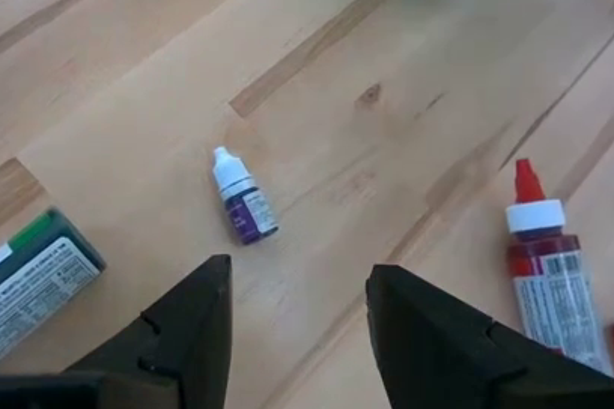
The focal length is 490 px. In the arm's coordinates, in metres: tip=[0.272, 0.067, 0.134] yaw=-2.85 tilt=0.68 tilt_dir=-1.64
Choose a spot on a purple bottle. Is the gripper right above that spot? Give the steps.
Purple bottle: pixel (246, 200)
Where the gripper would land: (209, 311)
Gap right in the picture ≈ 0.012 m
Gap up in the picture ≈ 0.050 m
Picture right, in the arm's axes = (cos(yaw), sin(yaw)) = (cos(-2.85), sin(-2.85)) = (-0.958, -0.287)
Picture up, in the arm's axes = (-sin(yaw), cos(yaw)) = (0.287, -0.958)
Move = gap right × picture right + gap up × picture up = 0.012 × (-0.958, -0.287) + 0.050 × (0.287, -0.958) = (0.003, -0.051) m
New position = tip + move = (0.272, 0.067) + (0.003, -0.051) = (0.275, 0.016) m
Length of the move = √(0.003² + (-0.051)²) = 0.051 m
Lined up (within 0.02 m)? 0.051 ≥ 0.02, so no
